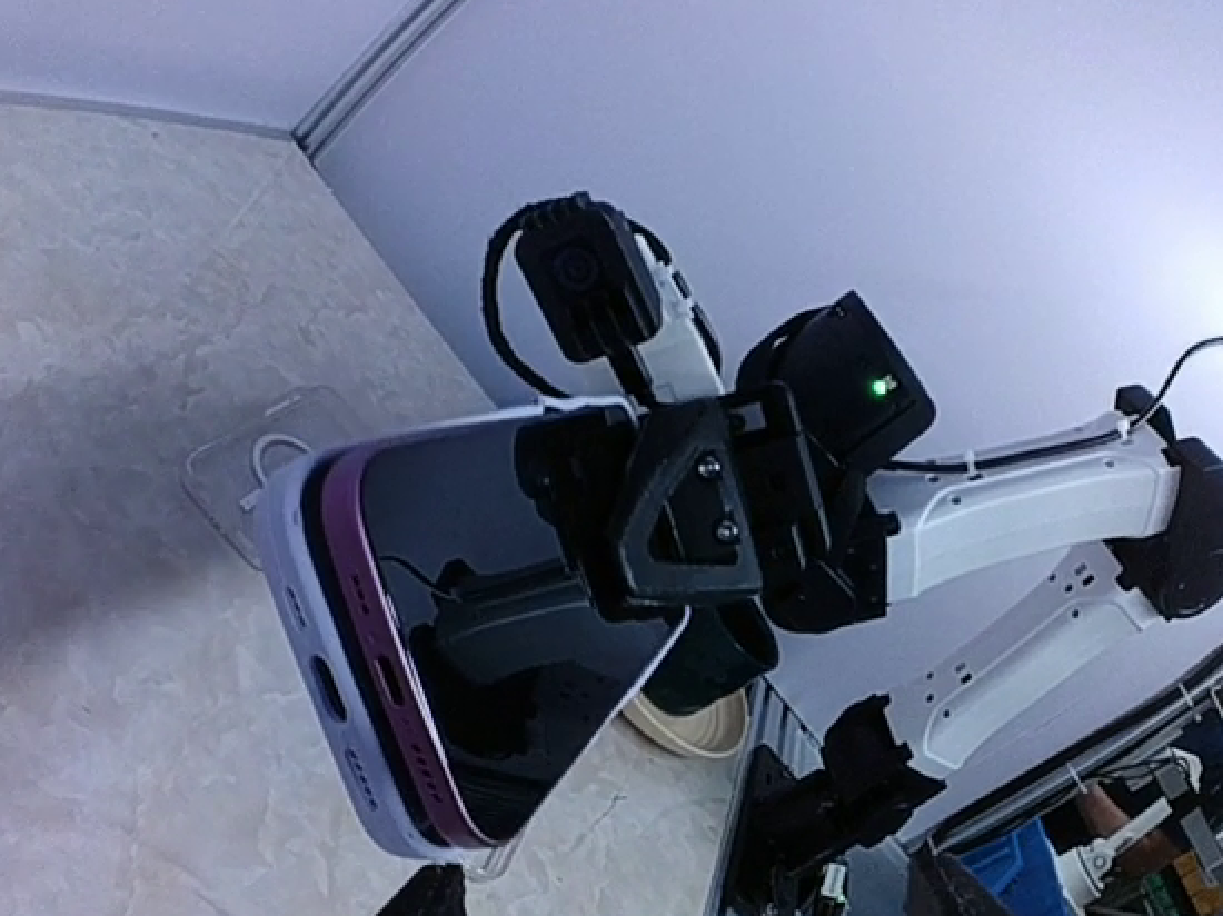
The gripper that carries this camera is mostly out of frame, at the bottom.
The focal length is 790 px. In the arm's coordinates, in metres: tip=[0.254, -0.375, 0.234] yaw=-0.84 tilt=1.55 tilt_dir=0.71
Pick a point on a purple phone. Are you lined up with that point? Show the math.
Purple phone: at (501, 674)
Where the gripper would land if lowered straight down: below the picture
Error right in the picture ≈ -0.020 m
Error up in the picture ≈ 0.048 m
Picture right, in the arm's axes = (cos(yaw), sin(yaw)) = (cos(-0.84), sin(-0.84)) = (0.667, -0.745)
Picture up, in the arm's axes = (-sin(yaw), cos(yaw)) = (0.745, 0.667)
Move = error right × picture right + error up × picture up = -0.020 × (0.667, -0.745) + 0.048 × (0.745, 0.667) = (0.022, 0.047) m
Target = tip + move = (0.254, -0.375) + (0.022, 0.047) = (0.276, -0.328) m
Length of the move = √(0.022² + 0.047²) = 0.052 m
Lined up (within 0.02 m)? 0.052 ≥ 0.02, so no
